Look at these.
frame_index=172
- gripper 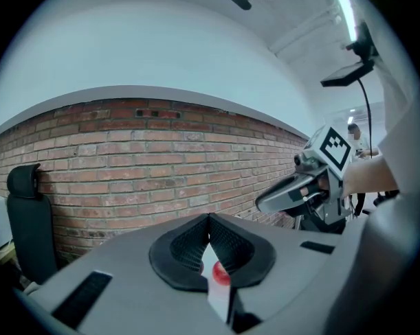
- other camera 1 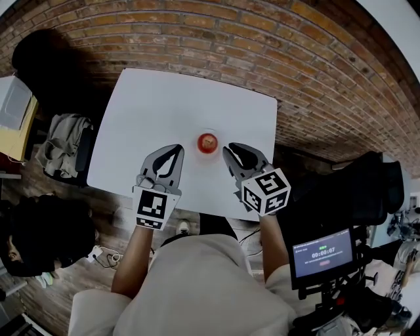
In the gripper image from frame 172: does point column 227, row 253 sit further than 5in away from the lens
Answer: No.
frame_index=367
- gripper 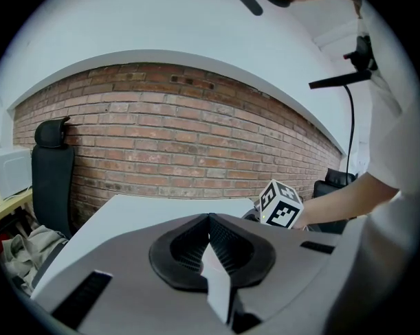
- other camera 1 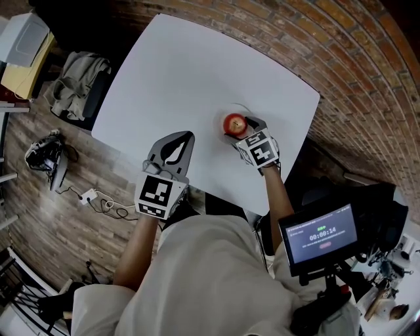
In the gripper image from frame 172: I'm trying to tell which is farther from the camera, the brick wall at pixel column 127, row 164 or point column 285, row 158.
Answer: Point column 285, row 158.
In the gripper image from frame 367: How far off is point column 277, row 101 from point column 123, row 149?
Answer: 39.4in.
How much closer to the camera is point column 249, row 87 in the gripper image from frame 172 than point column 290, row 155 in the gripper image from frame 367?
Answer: 6.2in.
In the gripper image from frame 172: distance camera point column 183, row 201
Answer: 20.1in.
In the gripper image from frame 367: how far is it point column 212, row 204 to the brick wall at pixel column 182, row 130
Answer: 16.7in.
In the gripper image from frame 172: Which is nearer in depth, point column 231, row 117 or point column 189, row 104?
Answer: Point column 189, row 104.
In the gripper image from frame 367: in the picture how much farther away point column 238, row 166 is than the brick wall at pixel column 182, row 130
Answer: 4.8in.
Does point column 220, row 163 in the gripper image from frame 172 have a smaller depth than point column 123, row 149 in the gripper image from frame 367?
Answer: No.
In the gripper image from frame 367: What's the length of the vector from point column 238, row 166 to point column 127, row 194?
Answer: 25.4in.
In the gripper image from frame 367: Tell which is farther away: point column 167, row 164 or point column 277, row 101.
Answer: Point column 277, row 101.
